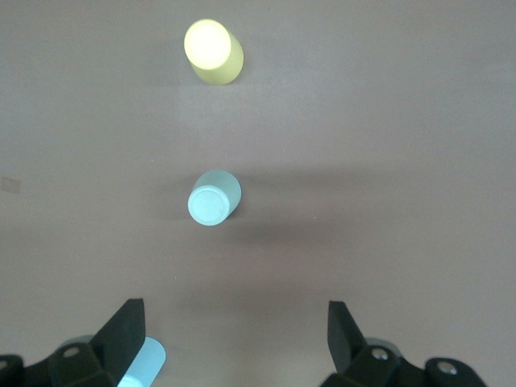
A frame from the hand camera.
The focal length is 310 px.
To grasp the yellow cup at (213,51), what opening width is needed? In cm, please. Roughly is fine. 6
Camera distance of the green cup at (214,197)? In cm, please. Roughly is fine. 41
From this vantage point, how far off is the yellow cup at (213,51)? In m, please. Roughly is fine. 0.37
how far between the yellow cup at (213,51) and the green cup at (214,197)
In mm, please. 179
